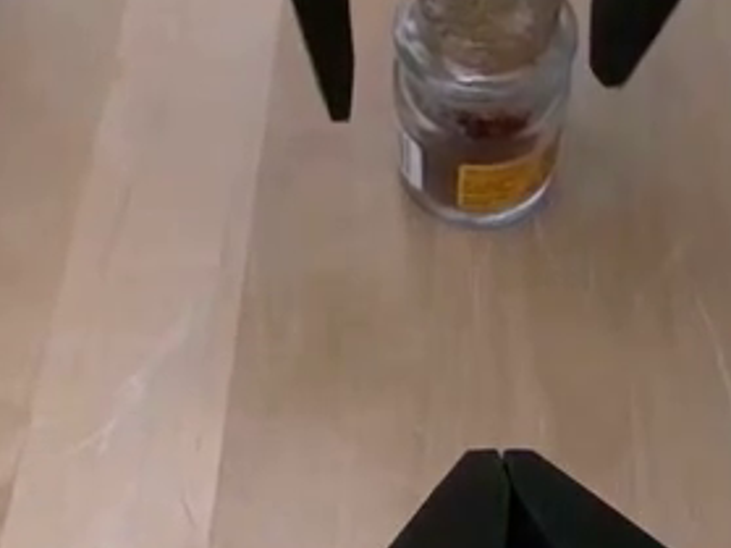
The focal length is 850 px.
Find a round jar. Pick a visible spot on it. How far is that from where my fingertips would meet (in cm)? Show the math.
Where the fingertips would meet: pixel (494, 500), depth ≈ 11.0 cm
Round jar: pixel (488, 24), depth ≈ 17.0 cm
Forward = object depth - fingertip depth = 17.0 - 11.0 = 6.0 cm
Right of the fingertips ≈ 0.5 cm
Down from the fingertips ≈ -8.4 cm
Distance = √(forward² + right² + down²) = √(6.0² + 0.5² + (-8.4)²) = 10.3 cm
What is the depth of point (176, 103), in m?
0.234
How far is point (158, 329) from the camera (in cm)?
20.6
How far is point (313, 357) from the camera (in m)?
0.202
